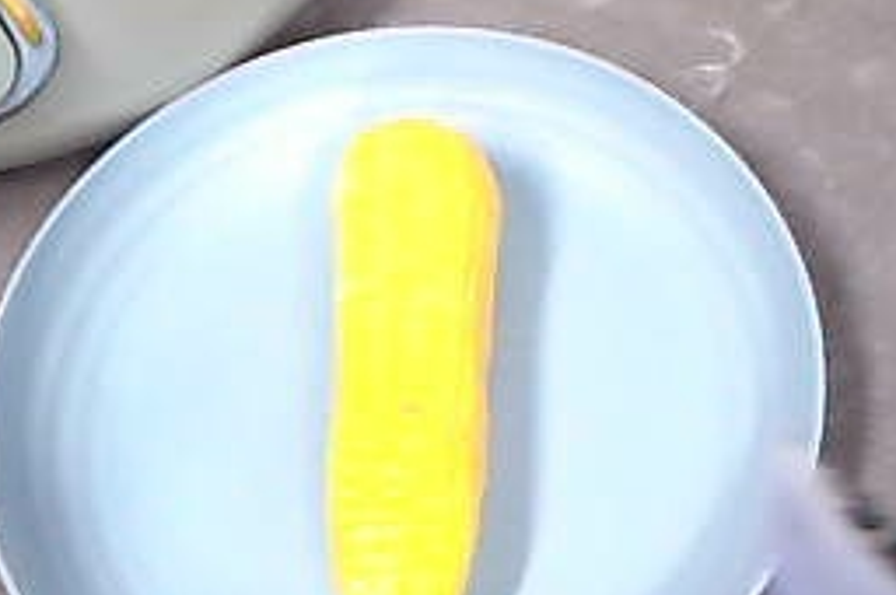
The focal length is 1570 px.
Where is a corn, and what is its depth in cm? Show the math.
Position in the image: (414, 190)
Edges: (334, 385), (485, 387)
Size in the image = √((485 - 334)² + (387 - 385)²) = 151 px
Actual size ≈ 3.4 cm
Distance = focal length · actual size / size in the image = 1570 · 3.4 / 151 = 35.4 cm
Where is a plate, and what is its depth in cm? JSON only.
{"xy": [159, 355], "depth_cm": 40.4}
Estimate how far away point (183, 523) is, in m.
0.377
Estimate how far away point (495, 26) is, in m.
0.449
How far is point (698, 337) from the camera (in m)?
0.376
